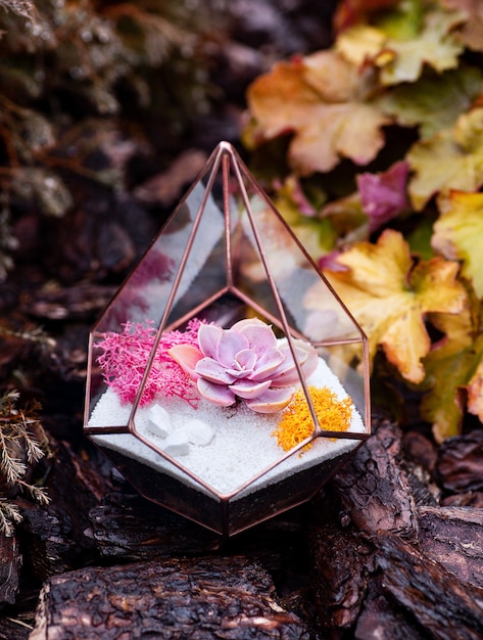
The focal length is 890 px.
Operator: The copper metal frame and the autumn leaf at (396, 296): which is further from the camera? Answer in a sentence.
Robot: The more distant is the autumn leaf.
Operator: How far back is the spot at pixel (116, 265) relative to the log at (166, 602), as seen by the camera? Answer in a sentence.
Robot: The spot at pixel (116, 265) is farther by 10 inches.
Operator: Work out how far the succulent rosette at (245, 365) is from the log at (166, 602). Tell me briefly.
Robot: Estimated: 5 inches.
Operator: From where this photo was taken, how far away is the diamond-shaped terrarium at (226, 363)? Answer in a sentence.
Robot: The camera is 17 inches from the diamond-shaped terrarium at (226, 363).
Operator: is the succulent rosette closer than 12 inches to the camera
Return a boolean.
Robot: False
